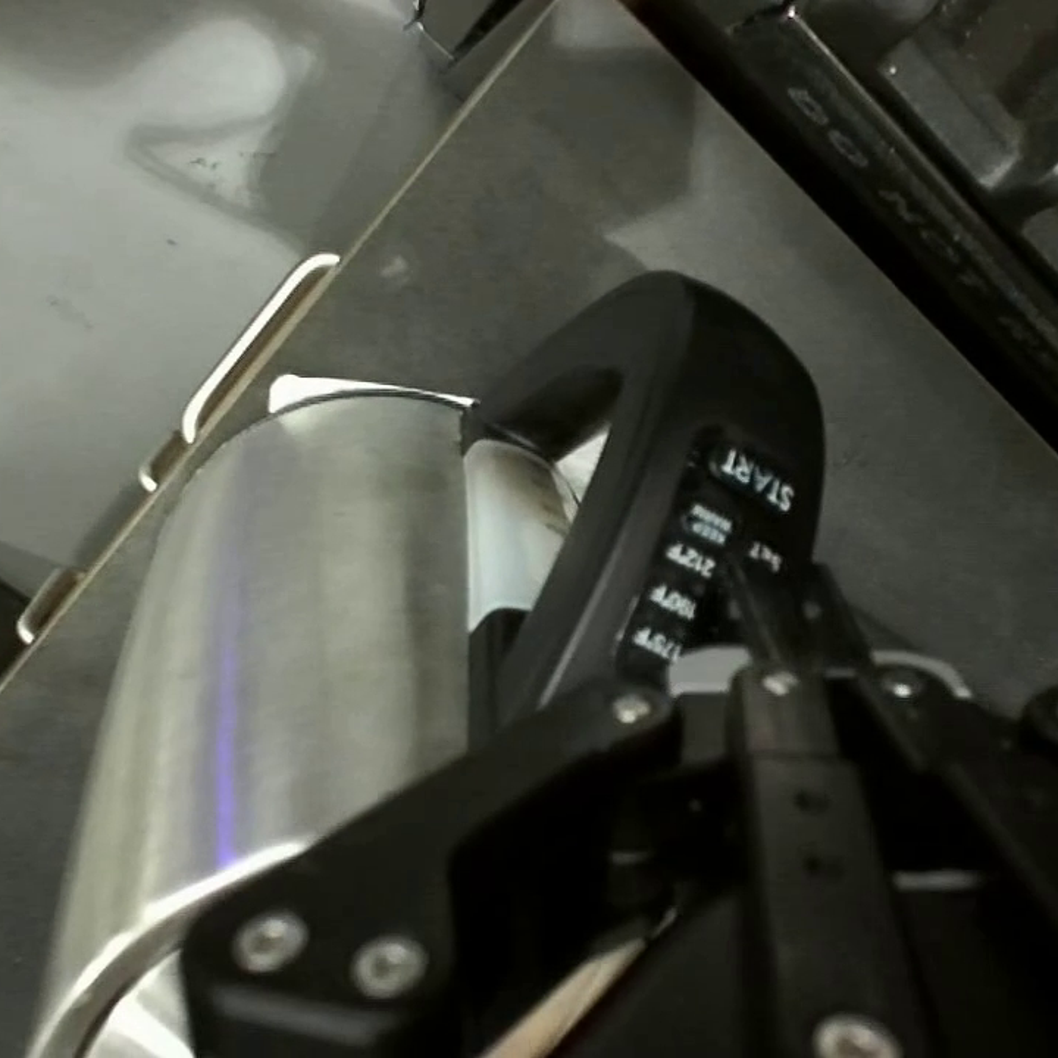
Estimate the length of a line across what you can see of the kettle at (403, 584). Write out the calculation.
Real span ≈ 16.0 cm
Edge pixels: (75, 841), (750, 313)
Span in pixels = √((750 − 75)² + (841 − 313)²) = 857 px
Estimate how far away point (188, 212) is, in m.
1.15
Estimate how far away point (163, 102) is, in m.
1.11
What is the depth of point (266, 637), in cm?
21.3
